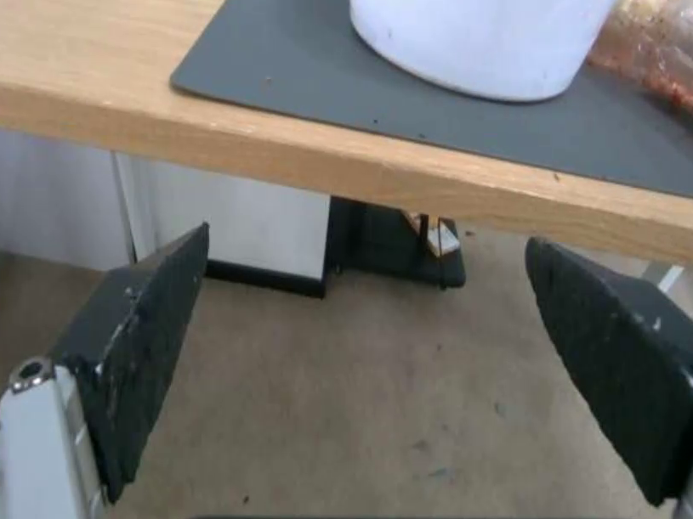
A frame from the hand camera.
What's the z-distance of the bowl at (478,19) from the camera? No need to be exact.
The depth is 25 centimeters.

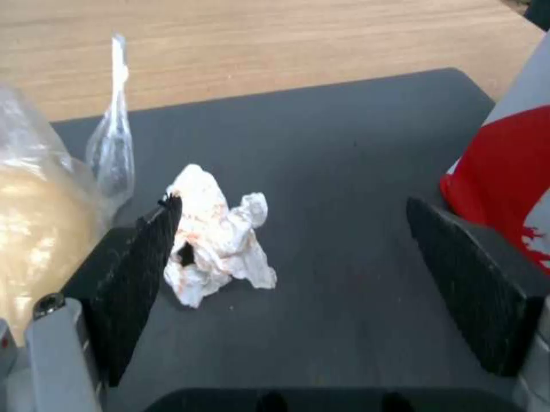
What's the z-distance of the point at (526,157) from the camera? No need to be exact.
The depth is 15 centimeters.

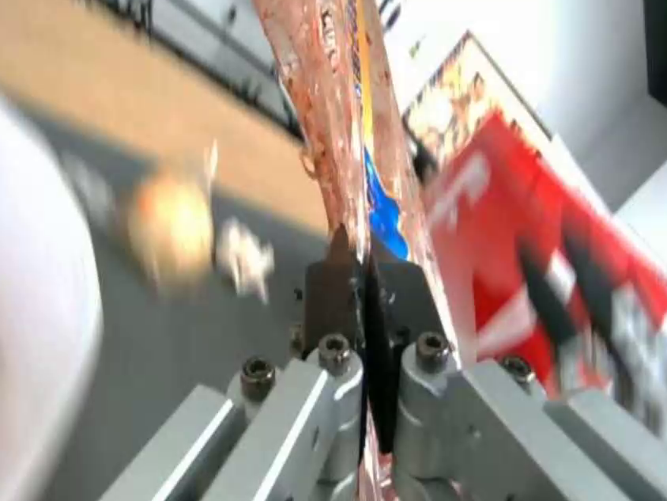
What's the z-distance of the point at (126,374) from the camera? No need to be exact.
The depth is 27 centimeters.

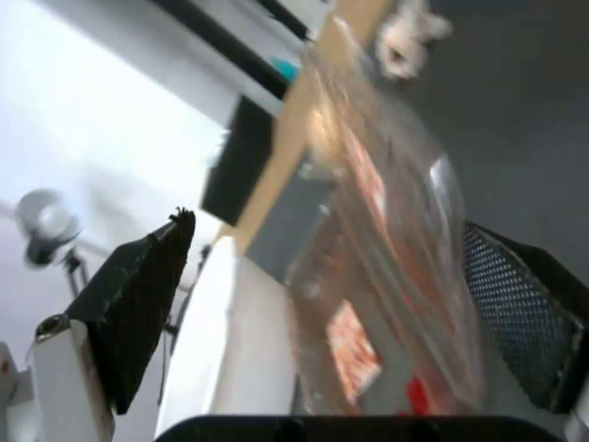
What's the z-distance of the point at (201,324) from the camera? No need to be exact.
The depth is 43 centimeters.

